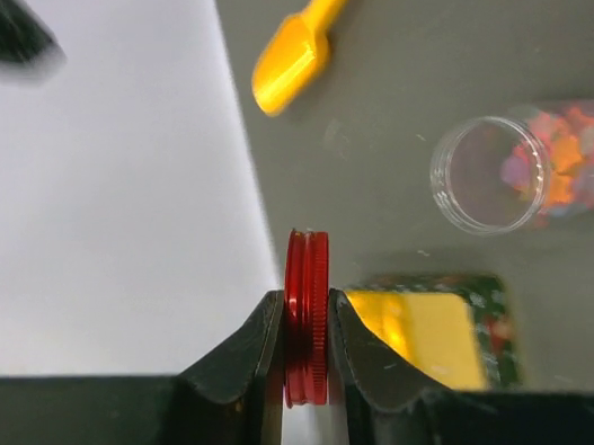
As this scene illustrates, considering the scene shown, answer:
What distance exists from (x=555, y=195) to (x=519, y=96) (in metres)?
0.105

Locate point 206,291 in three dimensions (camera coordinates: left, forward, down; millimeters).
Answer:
(136, 664, 104)

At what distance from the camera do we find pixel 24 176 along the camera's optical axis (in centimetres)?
55.9

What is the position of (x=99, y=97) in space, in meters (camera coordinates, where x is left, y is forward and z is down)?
(0.272, 0.615, -0.172)

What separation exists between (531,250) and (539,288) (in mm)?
32

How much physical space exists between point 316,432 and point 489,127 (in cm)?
61.1

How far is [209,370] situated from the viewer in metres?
0.078

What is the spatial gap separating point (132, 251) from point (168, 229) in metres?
0.060

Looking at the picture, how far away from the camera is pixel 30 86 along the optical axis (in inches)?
22.59

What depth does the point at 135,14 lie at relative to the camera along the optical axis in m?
0.654

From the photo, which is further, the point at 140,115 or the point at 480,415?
the point at 140,115

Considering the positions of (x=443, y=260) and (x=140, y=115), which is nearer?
(x=443, y=260)

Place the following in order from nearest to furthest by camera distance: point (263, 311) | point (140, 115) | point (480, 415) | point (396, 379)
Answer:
point (480, 415) < point (396, 379) < point (263, 311) < point (140, 115)

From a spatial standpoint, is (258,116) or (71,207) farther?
(258,116)

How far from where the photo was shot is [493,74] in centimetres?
34.6

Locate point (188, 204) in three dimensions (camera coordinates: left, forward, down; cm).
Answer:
(16.2, 66.4, -2.6)

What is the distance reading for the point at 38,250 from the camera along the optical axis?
1.830 ft

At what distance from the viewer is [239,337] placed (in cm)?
9.7

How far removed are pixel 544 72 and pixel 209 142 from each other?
49.0 cm

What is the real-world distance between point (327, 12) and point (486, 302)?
1.029 feet

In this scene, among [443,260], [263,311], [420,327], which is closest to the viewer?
[263,311]

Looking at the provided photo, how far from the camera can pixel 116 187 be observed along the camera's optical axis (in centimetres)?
61.4

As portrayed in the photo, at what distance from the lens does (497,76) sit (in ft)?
1.124
